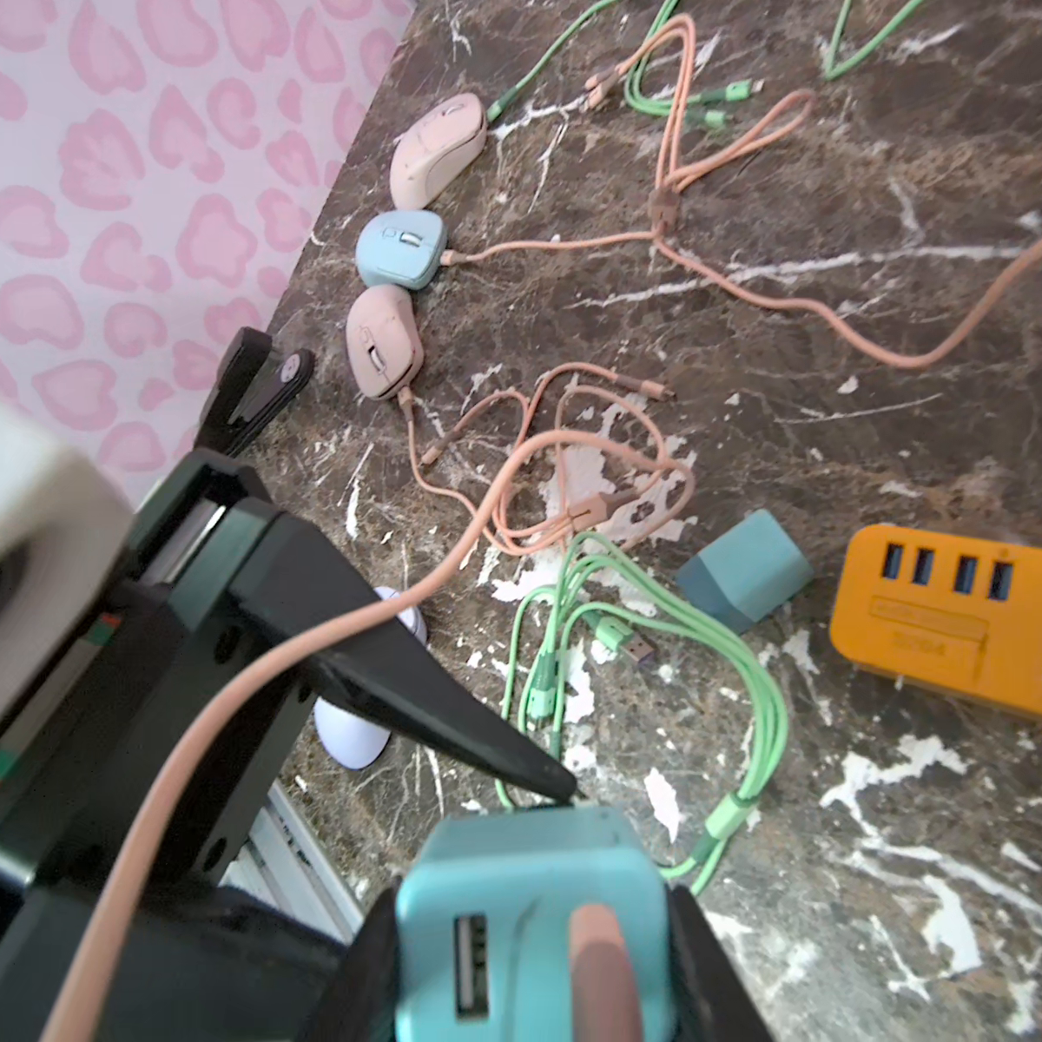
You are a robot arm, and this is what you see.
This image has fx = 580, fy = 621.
Of the two, the blue mouse and the teal charger cube seen at 737,580, which one is farther back?
My answer is the blue mouse.
Width across the blue mouse, please.
Something like 0.059 m.
Estimate the teal charger cube seen at 737,580's real width, not how big it looks in the image.
I'd say 0.044 m.
Using depth, how far is the blue mouse seen at 402,240 from the teal charger cube seen at 737,580?
About 0.385 m.
